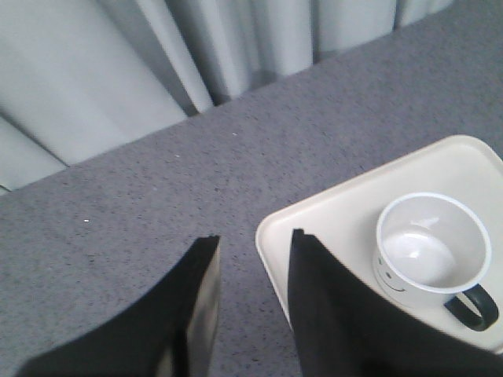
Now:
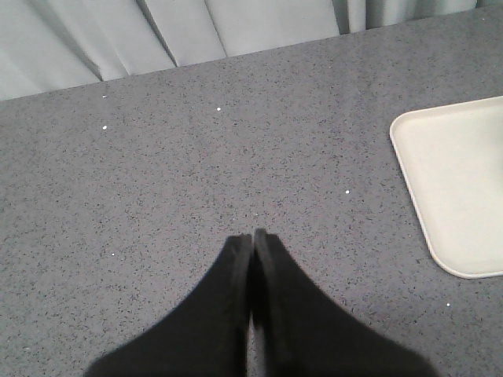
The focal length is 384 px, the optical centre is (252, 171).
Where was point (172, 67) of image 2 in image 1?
[1, 194]
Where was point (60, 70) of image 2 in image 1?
out of view
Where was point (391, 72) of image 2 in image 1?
[247, 160]
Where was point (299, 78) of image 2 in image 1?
[152, 184]
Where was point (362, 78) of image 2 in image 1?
[219, 173]
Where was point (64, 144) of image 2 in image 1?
out of view
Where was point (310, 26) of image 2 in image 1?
[151, 118]
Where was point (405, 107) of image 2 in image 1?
[266, 203]
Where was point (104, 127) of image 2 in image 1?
out of view
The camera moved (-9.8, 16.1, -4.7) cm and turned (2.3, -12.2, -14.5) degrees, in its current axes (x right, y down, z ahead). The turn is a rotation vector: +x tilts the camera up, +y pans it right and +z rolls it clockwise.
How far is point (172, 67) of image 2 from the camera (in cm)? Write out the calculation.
In image 1: (1, 194)
Lens distortion: small
Corrected for the turn = (1, 194) rotated by (-2.3, 12.2, 14.5) degrees = (104, 159)
Disparity in y = 159 - 67 = 92 px
Pixels from centre = 159 - 171 = -12 px
Depth = (focal length * move down - pixels from centre * move ahead) / disparity = (384 * 16.1 - (-12) * (-4.7)) / 92 = (6182.4 - 56.4) / 92 = 6126 / 92 = 66.6 cm
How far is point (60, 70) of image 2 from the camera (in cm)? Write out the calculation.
In image 1: out of view, so can't triangulate
Estimated depth ~ 66.5 cm
